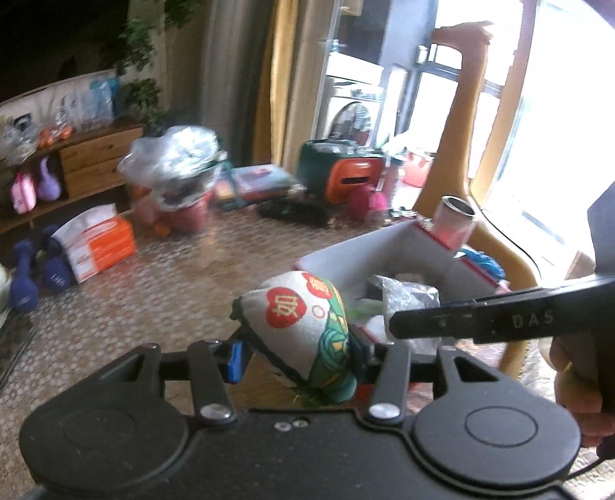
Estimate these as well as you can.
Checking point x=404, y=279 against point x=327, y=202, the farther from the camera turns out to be point x=327, y=202.
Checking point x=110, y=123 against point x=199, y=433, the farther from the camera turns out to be point x=110, y=123.
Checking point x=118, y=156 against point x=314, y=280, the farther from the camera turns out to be point x=118, y=156.
